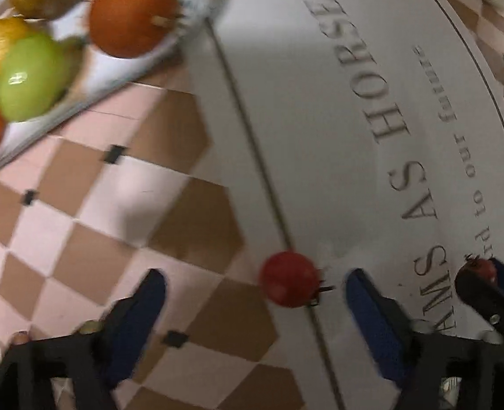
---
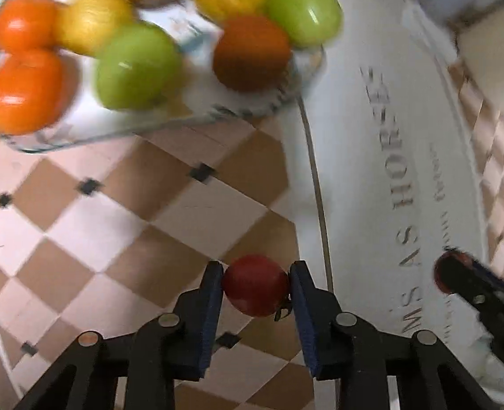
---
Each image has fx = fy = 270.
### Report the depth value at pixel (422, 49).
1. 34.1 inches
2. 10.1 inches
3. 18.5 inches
2. 10.1 inches

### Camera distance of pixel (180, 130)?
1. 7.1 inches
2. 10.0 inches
1. 7.1 inches

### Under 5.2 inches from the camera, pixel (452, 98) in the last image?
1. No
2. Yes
1. No

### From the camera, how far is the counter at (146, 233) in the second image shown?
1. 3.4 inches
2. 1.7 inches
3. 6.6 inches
3. 6.6 inches

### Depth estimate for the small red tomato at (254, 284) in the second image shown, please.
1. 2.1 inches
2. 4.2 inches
2. 4.2 inches

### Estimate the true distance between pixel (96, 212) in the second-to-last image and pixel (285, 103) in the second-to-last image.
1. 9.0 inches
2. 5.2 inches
2. 5.2 inches

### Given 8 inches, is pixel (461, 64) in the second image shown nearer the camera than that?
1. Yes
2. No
2. No

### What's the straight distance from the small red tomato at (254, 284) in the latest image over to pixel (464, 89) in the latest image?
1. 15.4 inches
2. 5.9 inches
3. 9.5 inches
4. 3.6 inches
1. 15.4 inches

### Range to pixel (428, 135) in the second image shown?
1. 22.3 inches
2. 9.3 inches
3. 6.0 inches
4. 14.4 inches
2. 9.3 inches

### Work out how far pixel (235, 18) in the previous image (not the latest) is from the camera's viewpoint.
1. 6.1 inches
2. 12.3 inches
1. 6.1 inches

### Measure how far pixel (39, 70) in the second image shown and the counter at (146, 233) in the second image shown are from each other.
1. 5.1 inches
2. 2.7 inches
1. 5.1 inches

